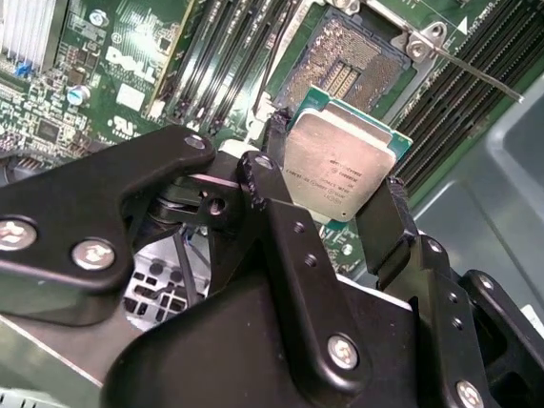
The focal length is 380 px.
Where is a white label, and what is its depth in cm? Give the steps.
Pixel: (130, 97)
Edge pixels: (118, 91), (142, 102)
Size in pixels = √((142 - 118)² + (102 - 91)²) = 26 px
Physical size ≈ 1.4 cm
Distance from the camera = focal length × physical size / size in pixels = 380 × 1.4 / 26 = 20.5 cm
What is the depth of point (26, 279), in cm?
5.4
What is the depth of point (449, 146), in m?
0.22
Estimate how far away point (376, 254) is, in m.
0.14
